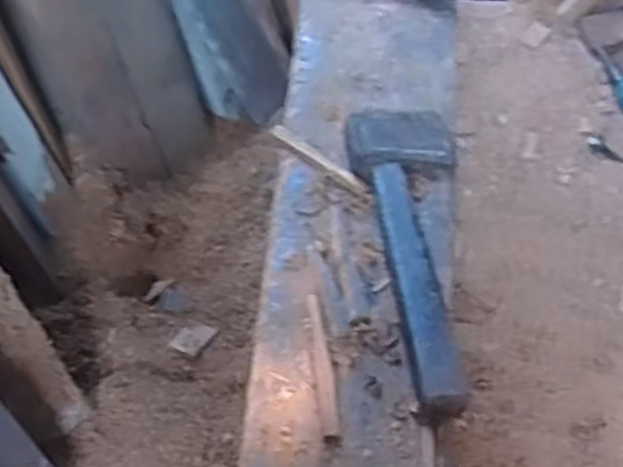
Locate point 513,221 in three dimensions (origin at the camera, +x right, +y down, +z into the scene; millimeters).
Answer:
(373, -19, 1535)

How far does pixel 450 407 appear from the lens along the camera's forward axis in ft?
2.205

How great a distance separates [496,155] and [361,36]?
700 millimetres

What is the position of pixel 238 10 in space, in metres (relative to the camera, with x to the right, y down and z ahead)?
(-0.129, -0.384, 1.443)

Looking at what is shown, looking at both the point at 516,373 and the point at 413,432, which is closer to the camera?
the point at 413,432

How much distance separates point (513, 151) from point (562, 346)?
406 mm

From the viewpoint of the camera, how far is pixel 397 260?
0.758 m

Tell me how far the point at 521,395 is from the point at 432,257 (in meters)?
0.684

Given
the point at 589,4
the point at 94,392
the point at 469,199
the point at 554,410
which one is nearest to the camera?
the point at 94,392

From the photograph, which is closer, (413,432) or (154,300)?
(413,432)

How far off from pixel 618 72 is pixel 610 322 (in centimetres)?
54.6

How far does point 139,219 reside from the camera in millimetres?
1336

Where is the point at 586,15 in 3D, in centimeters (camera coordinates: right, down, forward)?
(56.9, -44.8, 176.6)

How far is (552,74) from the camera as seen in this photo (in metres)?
1.715

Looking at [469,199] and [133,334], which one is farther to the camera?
[469,199]

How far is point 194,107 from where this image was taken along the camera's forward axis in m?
1.459

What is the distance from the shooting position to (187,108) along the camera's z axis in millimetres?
1450

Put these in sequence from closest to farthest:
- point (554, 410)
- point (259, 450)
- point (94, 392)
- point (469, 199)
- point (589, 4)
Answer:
1. point (259, 450)
2. point (94, 392)
3. point (554, 410)
4. point (469, 199)
5. point (589, 4)

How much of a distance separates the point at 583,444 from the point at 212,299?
646mm

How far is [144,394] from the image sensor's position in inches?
46.24

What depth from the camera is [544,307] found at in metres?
1.451

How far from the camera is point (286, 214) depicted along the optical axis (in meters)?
0.821

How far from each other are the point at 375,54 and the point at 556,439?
73.0cm
